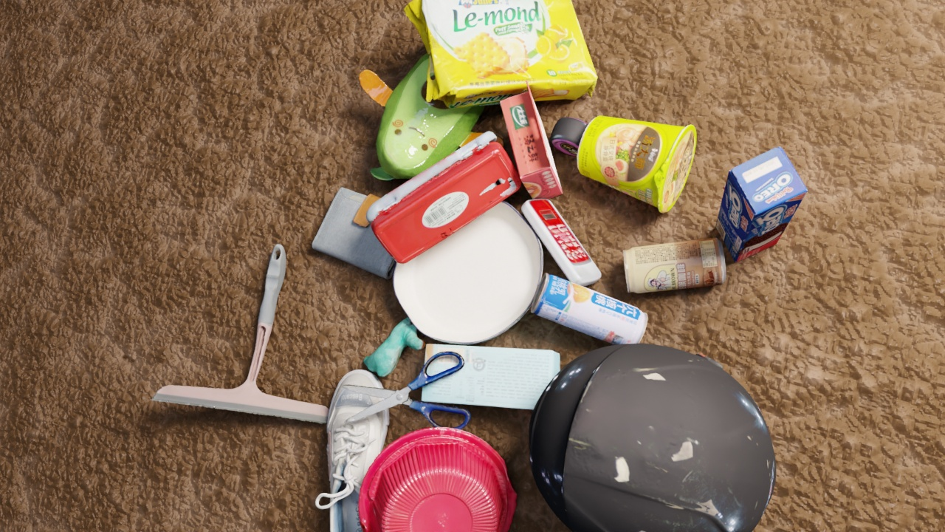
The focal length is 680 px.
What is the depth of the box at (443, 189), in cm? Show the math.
Endpoints: (378, 240), (510, 158)
Actual size ≈ 20.5 cm
Size in the image = √((510 - 378)² + (240 - 158)²) = 155 px
Distance = focal length · actual size / size in the image = 680 · 20.5 / 155 = 89.9 cm
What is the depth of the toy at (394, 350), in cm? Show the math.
Endpoints: (367, 368), (416, 329)
Actual size ≈ 8.5 cm
Size in the image = √((416 - 367)² + (368 - 329)²) = 63 px
Distance = focal length · actual size / size in the image = 680 · 8.5 / 63 = 91.7 cm
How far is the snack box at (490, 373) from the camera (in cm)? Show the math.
Endpoints: (425, 361), (560, 369)
Actual size ≈ 17.3 cm
Size in the image = √((560 - 425)² + (369 - 361)²) = 135 px
Distance = focal length · actual size / size in the image = 680 · 17.3 / 135 = 87.1 cm
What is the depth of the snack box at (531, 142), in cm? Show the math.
Endpoints: (516, 95), (545, 198)
Actual size ≈ 14.0 cm
Size in the image = √((545 - 516)² + (198 - 95)²) = 107 px
Distance = focal length · actual size / size in the image = 680 · 14.0 / 107 = 89.0 cm
